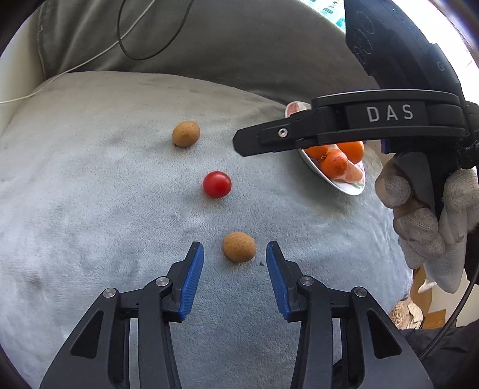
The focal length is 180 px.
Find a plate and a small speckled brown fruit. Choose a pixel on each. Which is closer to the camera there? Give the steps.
Plate: pixel (356, 188), depth ~ 24.2 cm
Small speckled brown fruit: pixel (238, 245), depth ~ 14.5 cm
Depths: 14.5 < 24.2
Closer to the camera: small speckled brown fruit
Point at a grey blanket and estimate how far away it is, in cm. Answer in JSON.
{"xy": [102, 204], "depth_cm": 12.7}
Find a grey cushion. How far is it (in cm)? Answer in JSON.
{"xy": [277, 50], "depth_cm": 22.2}
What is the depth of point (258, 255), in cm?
16.3
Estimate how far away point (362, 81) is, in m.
0.26
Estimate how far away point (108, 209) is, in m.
0.13
